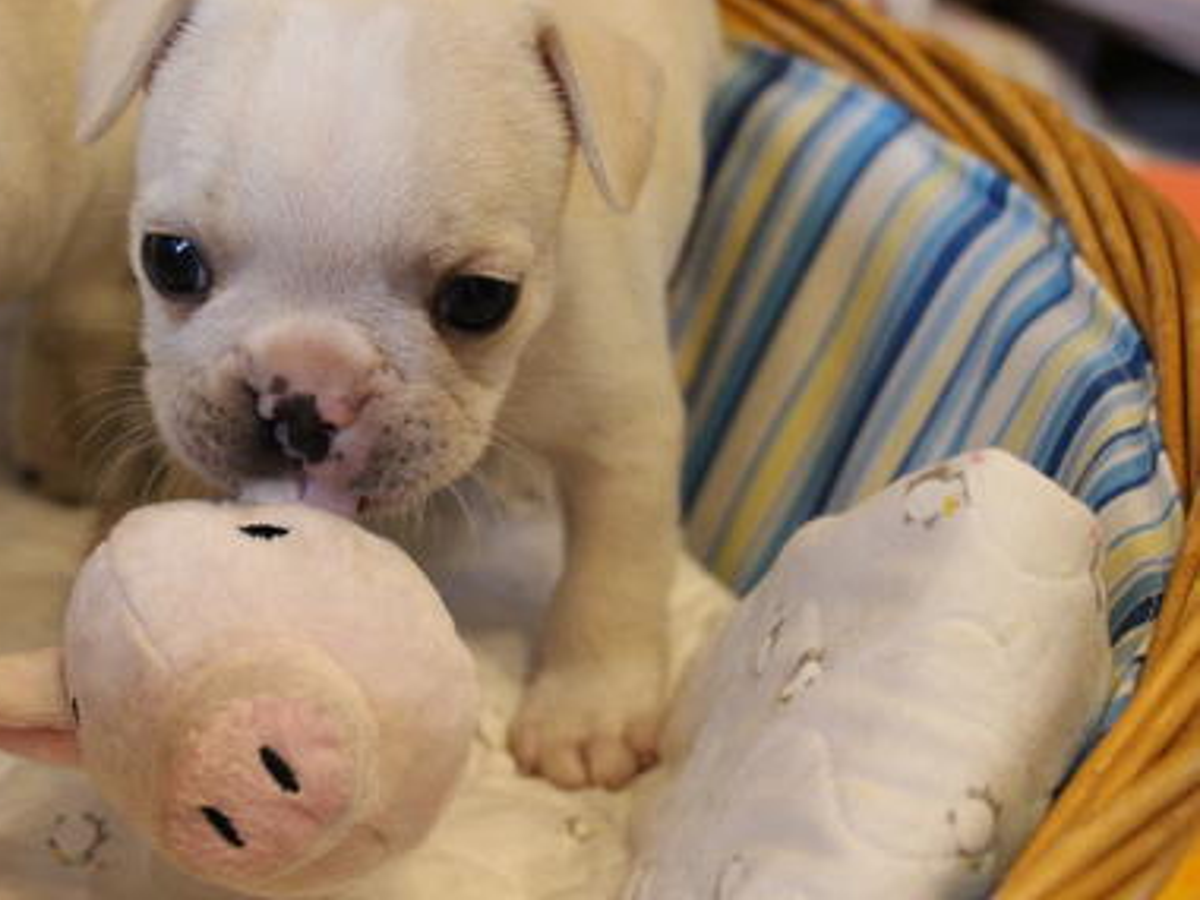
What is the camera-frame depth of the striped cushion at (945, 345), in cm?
48.5
